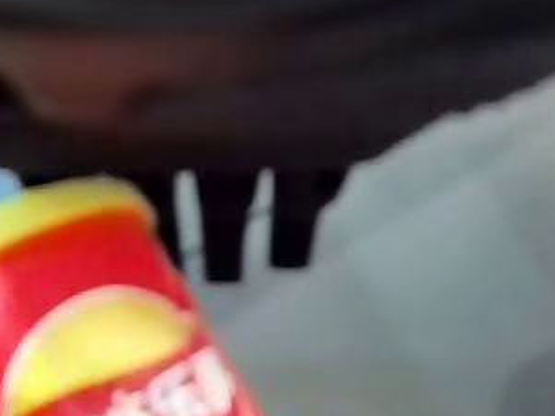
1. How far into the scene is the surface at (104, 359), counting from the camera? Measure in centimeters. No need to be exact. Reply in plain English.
Looks like 9 cm.
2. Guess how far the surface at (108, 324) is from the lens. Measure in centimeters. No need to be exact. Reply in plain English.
Approximately 9 cm.
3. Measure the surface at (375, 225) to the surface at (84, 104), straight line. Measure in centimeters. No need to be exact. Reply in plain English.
Approximately 23 cm.
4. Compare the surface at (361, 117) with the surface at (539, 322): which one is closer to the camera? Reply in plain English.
The surface at (361, 117) is closer.
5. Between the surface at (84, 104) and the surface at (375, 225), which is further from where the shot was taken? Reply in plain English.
The surface at (375, 225), I'd say.
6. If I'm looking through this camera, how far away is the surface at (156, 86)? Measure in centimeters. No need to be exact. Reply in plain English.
5 cm.
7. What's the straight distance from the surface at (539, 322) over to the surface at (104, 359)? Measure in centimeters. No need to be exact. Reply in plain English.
Just about 23 cm.
